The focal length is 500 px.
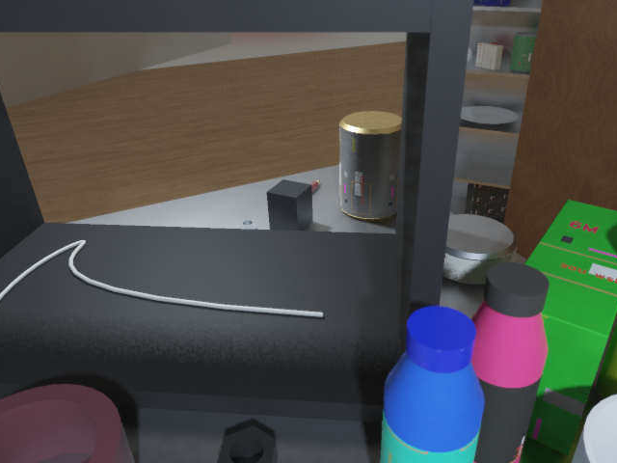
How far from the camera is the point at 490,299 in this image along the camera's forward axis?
249mm

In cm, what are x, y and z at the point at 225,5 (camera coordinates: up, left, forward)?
(9.8, 3.6, 21.9)

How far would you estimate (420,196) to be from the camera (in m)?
0.251

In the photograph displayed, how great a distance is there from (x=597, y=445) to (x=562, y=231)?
15.2 centimetres

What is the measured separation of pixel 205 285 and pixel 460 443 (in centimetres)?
28.4

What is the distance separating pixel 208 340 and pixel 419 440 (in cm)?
20.9

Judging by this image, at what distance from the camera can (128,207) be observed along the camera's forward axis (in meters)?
2.107

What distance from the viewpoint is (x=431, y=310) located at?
231 mm

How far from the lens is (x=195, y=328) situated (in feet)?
1.329

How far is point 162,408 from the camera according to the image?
0.357 meters

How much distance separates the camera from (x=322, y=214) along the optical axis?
601 mm

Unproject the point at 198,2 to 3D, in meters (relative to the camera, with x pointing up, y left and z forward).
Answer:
(0.099, 0.047, 0.220)

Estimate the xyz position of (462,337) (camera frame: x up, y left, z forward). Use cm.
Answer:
(-4.6, -6.6, 21.4)

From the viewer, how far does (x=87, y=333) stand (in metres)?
0.406

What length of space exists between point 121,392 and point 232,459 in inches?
3.80

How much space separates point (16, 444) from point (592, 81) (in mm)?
813

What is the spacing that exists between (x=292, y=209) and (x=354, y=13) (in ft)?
1.119

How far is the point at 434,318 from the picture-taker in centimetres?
22.5
